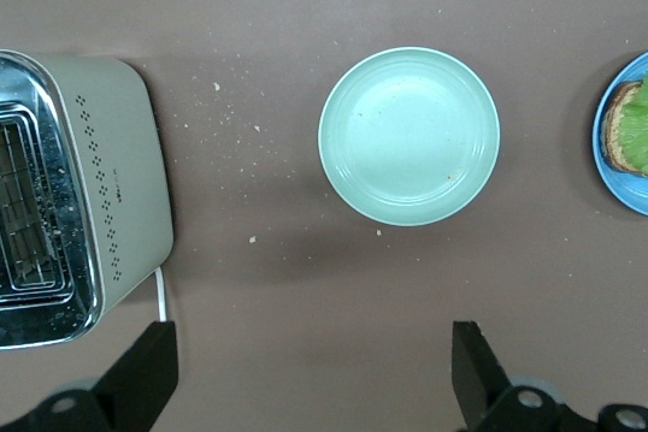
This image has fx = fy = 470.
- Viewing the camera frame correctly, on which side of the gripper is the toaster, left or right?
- Left
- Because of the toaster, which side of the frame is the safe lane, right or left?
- Right
